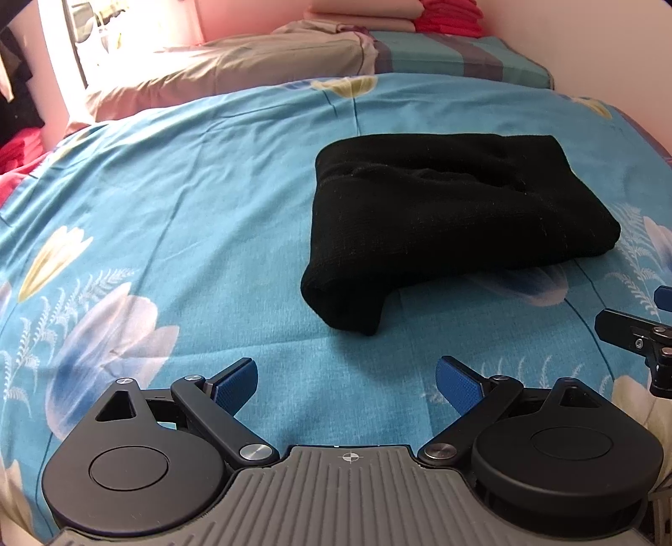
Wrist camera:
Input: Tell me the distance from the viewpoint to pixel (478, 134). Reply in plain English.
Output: The estimated depth of pixel (478, 134) from the camera is 9.4 inches.
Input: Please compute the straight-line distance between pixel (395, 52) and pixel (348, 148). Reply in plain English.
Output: The 3D distance between pixel (395, 52) and pixel (348, 148) comes to 31.6 inches.
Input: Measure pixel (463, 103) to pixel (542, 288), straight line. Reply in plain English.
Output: The distance separating pixel (463, 103) and pixel (542, 288) is roughly 13.9 inches.
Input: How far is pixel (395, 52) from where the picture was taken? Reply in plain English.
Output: Pixel (395, 52) appears at a camera distance of 29.9 inches.
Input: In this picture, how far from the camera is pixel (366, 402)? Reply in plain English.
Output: The image puts pixel (366, 402) at a depth of 6.3 inches.
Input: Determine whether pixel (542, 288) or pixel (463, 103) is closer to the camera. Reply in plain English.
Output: Of pixel (542, 288) and pixel (463, 103), nearest the camera position is pixel (542, 288).
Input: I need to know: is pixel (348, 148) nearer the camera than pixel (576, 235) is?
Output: no
